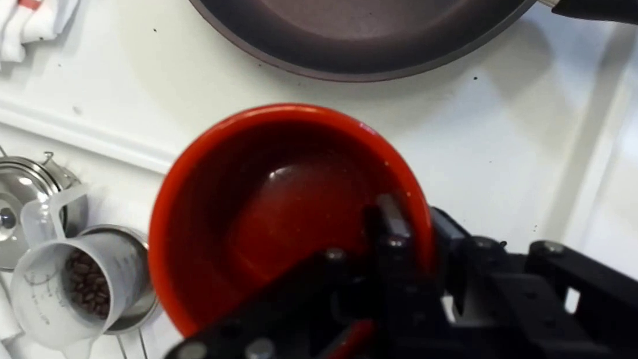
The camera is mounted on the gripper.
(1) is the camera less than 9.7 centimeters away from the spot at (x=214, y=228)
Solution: No
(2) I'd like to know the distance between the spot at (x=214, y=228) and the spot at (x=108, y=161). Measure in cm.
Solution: It's about 26.4 centimeters.
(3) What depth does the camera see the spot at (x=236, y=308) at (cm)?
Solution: It's about 9.9 centimeters away.
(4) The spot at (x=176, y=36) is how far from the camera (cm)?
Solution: 38.3 centimeters from the camera.
